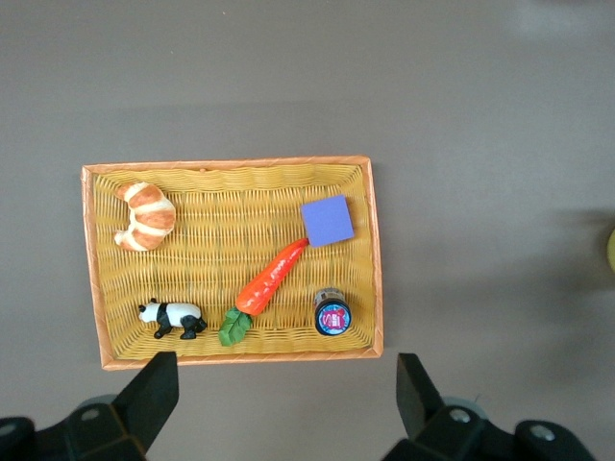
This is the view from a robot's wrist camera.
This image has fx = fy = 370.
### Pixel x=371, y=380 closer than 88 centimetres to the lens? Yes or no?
Yes.

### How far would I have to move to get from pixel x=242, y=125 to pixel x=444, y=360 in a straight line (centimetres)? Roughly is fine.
49 centimetres.

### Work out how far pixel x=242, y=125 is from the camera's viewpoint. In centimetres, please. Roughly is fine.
56 centimetres.

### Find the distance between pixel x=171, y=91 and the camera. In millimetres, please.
558 millimetres.

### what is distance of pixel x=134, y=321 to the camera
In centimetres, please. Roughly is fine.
56 centimetres.

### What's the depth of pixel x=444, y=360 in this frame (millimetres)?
595 millimetres.

